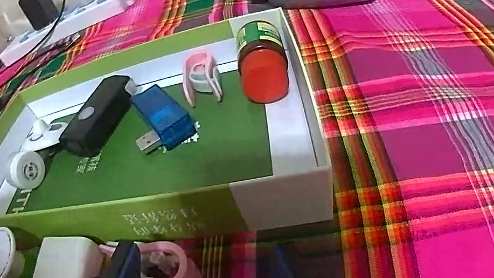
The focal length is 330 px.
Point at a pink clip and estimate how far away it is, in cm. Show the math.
Position in the image: (200, 66)
Edges: (183, 81), (218, 75)
Apparent size = √((218 − 183)² + (81 − 75)²) = 36 px
Real size ≈ 2.4 cm
Depth = focal length × real size / apparent size = 330 × 2.4 / 36 = 22.0 cm
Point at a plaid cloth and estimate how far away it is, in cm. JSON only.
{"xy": [485, 190], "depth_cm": 11.0}
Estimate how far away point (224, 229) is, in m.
0.141
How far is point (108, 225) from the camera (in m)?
0.145
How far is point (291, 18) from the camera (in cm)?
25.7
